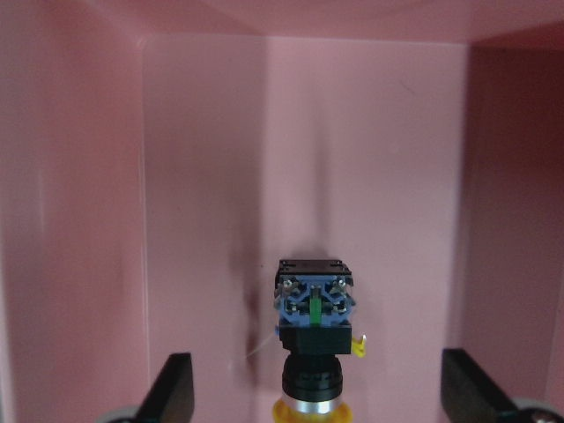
Prompt: How far left or right should I steer the arm to line up with the button at [315, 340] (m)?
Response: 0.002 meters right

Prompt: Along the direction of approach, how far does the button at [315, 340] lie ahead of the tips?
[1] 0.010 meters
[2] 0.022 meters
[3] 0.047 meters
Response: [2] 0.022 meters

